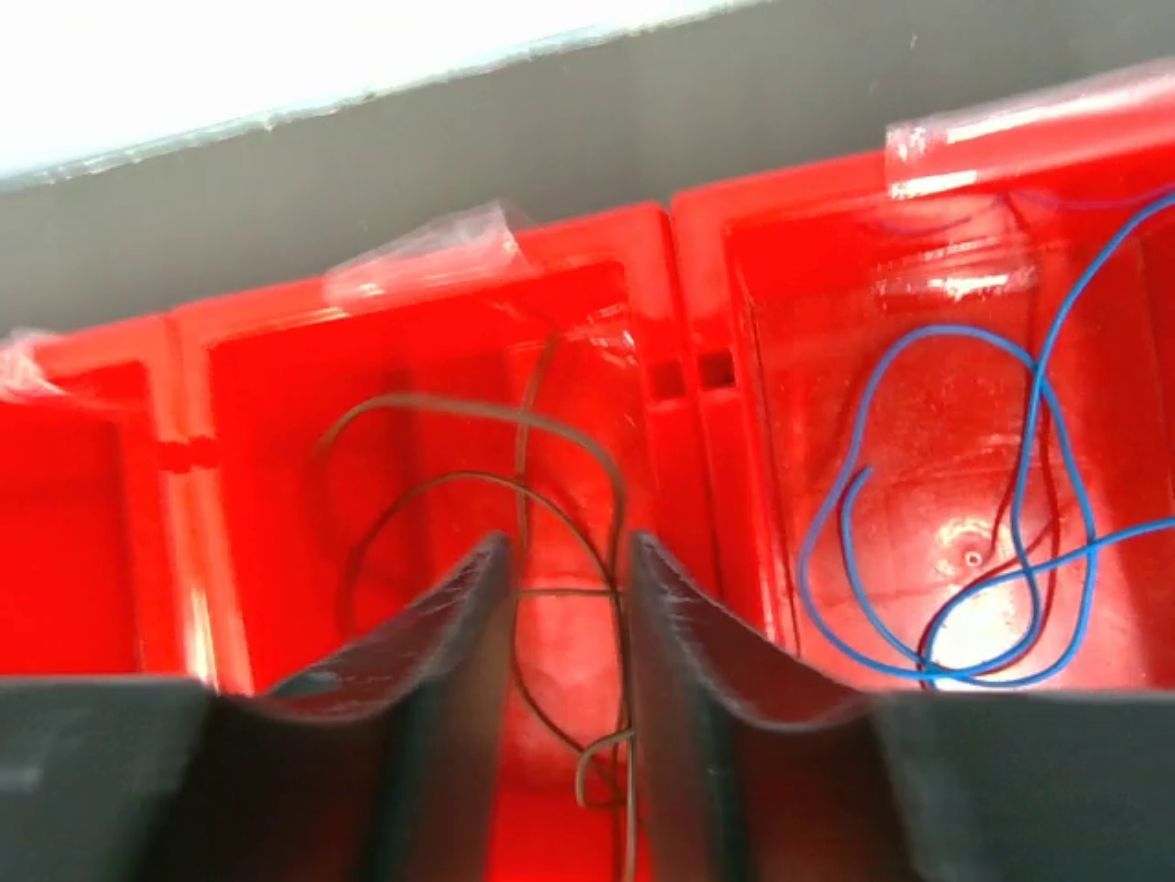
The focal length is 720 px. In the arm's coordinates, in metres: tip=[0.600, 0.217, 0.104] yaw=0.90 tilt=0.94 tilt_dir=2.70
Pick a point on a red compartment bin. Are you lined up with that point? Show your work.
Red compartment bin: pixel (810, 267)
Spot straight below the gripper: (641, 522)
Error right in the picture ≈ 0.048 m
Error up in the picture ≈ 0.065 m
Picture right, in the arm's axes = (cos(yaw), sin(yaw)) = (cos(0.90), sin(0.90)) = (0.622, 0.783)
Picture up, in the arm's axes = (-sin(yaw), cos(yaw)) = (-0.783, 0.622)
Move = error right × picture right + error up × picture up = 0.048 × (0.622, 0.783) + 0.065 × (-0.783, 0.622) = (-0.021, 0.078) m
Target = tip + move = (0.600, 0.217) + (-0.021, 0.078) = (0.579, 0.295) m
Length of the move = √((-0.021)² + 0.078²) = 0.081 m
Lined up (within 0.02 m)? 0.081 ≥ 0.02, so no
